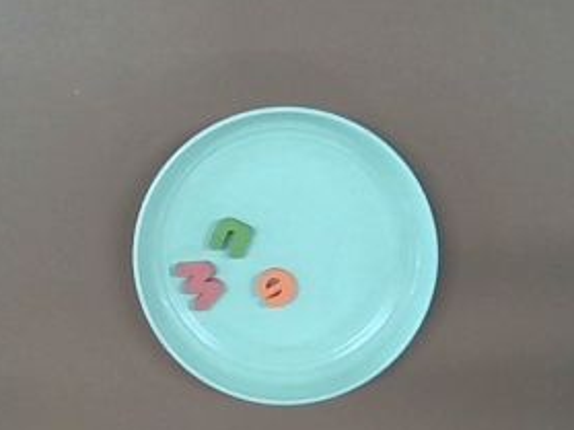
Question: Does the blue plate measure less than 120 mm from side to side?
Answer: Nope

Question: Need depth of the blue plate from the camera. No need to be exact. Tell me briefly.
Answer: The blue plate sits about 529 mm away.

